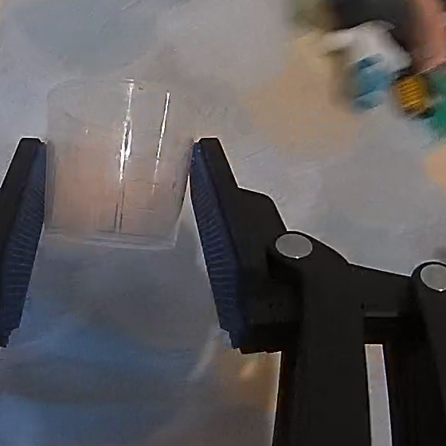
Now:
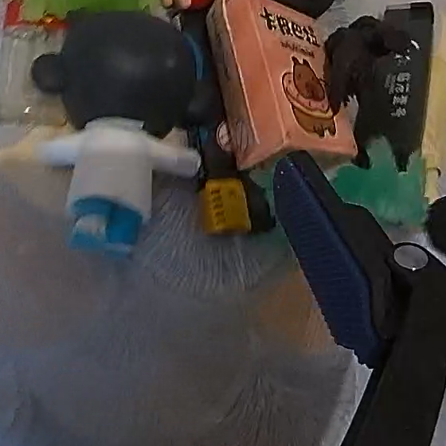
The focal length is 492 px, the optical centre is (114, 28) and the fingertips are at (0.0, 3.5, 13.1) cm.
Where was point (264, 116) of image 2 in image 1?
[435, 45]
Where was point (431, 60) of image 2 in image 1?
out of view
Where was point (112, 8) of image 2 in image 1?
out of view
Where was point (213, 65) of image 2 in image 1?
[407, 15]
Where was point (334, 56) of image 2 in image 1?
out of view
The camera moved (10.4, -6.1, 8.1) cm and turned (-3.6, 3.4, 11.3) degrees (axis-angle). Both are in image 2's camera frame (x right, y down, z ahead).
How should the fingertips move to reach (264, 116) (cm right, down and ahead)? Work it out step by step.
Match in image 1: (435, 45)
Lens distortion: too large to triangulate
Depth ≈ 12.9 cm
Right of the camera ≈ 4.1 cm
Down from the camera ≈ 2.4 cm
From the fingertips = (right, down, depth) - fingertips = (4.1, 2.4, 12.9) - (0.0, 3.5, 13.1) = (4.1, -1.1, -0.2) cm
If I closed now, would that point be between the fingertips? maybe
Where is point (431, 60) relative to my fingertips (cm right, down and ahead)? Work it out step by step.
Match in image 1: out of view, so can't triangulate
Depth ≈ 17.3 cm
Right of the camera ≈ 13.1 cm
Down from the camera ≈ 1.3 cm
From the fingertips = (right, down, depth) - fingertips = (13.1, 1.3, 17.3) - (0.0, 3.5, 13.1) = (13.1, -2.2, 4.2) cm
If I closed now, would that point be between the fingertips? no
